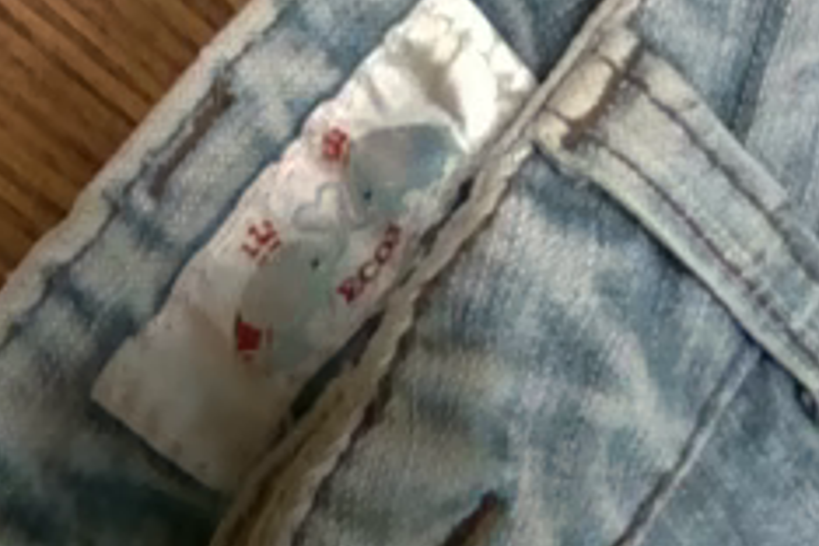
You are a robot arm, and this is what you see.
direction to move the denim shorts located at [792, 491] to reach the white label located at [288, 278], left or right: left
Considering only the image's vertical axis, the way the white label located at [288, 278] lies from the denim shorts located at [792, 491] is up.
